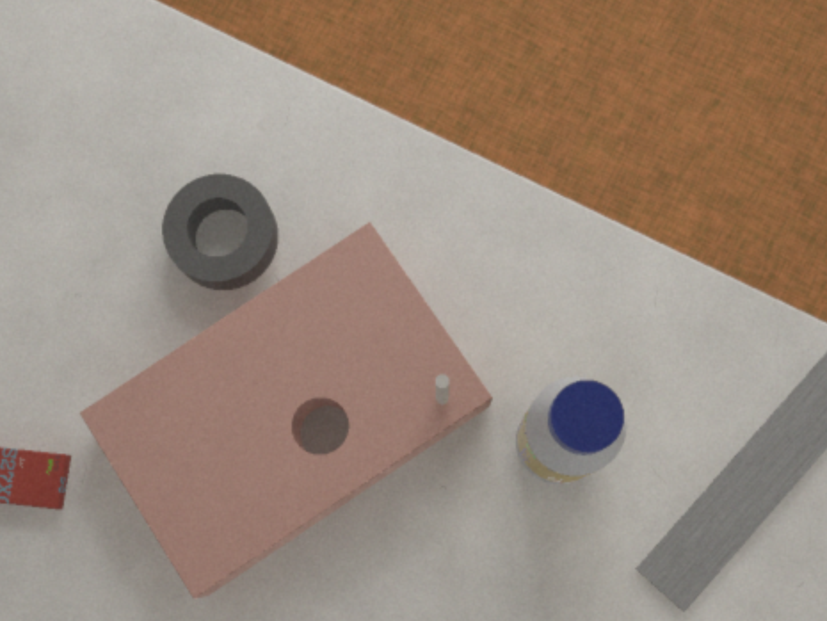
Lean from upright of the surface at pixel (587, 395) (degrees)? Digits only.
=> 90
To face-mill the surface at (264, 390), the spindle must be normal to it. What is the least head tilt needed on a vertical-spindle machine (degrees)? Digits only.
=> 0
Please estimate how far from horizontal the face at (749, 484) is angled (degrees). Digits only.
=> 0
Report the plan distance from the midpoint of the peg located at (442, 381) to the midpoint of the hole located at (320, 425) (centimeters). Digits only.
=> 6.1
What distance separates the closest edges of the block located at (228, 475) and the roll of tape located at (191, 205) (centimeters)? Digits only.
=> 1.8
